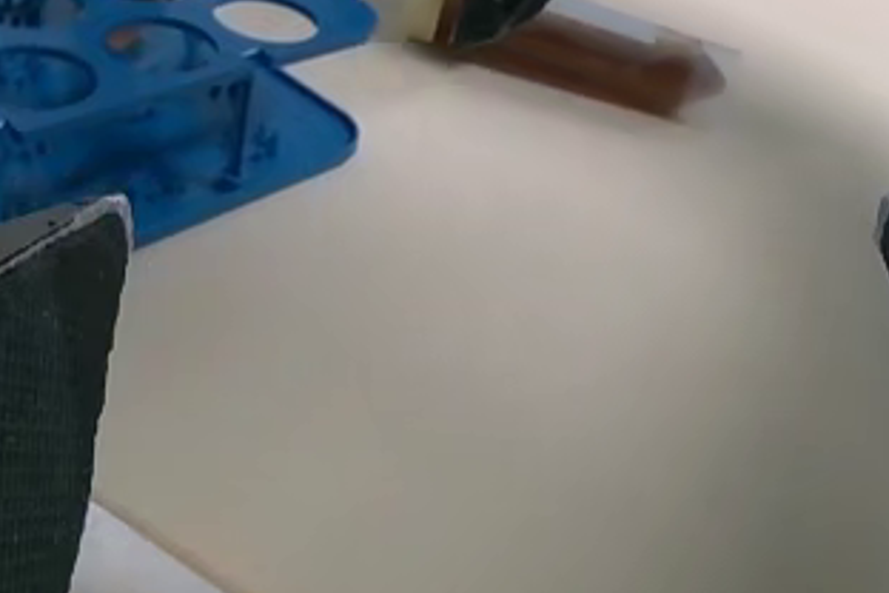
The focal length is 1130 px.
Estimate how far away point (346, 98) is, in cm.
34.7
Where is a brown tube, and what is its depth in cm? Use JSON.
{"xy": [651, 69], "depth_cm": 38.4}
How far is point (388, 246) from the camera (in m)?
0.288
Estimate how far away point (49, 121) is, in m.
0.235
